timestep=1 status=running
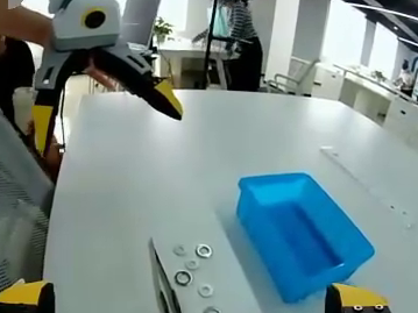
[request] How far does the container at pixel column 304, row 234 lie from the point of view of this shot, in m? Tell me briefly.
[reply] That's 0.31 meters.
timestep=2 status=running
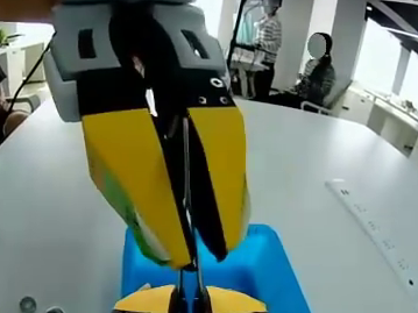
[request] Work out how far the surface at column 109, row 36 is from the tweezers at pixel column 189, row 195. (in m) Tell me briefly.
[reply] That's roughly 0.08 meters.
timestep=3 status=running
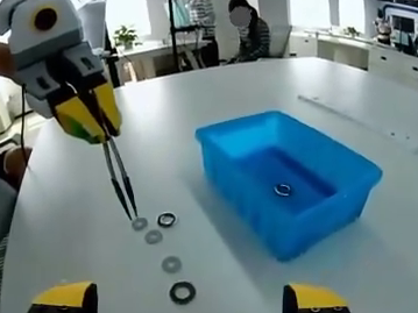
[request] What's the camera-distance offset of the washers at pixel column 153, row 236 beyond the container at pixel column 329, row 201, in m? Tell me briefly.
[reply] Around 0.05 meters deeper.
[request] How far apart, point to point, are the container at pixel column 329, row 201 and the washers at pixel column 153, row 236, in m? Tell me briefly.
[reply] Estimated: 0.15 meters.
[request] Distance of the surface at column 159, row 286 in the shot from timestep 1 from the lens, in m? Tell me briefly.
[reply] 0.22 meters.
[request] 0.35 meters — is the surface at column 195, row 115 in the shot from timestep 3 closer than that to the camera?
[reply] No.
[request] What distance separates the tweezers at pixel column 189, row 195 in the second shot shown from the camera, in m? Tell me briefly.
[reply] Around 0.08 meters.
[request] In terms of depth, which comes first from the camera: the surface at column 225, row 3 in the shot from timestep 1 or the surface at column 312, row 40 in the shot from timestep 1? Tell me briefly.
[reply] The nearer one is the surface at column 225, row 3 in the shot from timestep 1.
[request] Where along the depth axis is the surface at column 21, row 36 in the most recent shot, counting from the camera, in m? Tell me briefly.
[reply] I'd estimate 0.16 meters.
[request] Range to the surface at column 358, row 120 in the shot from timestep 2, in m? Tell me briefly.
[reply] 2.69 meters from the camera.
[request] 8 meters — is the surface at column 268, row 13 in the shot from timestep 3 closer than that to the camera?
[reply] Yes.
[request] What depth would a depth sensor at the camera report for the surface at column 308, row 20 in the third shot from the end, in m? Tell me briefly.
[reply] About 3.50 meters.
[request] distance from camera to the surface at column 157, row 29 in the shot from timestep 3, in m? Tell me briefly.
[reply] Depth: 3.75 meters.
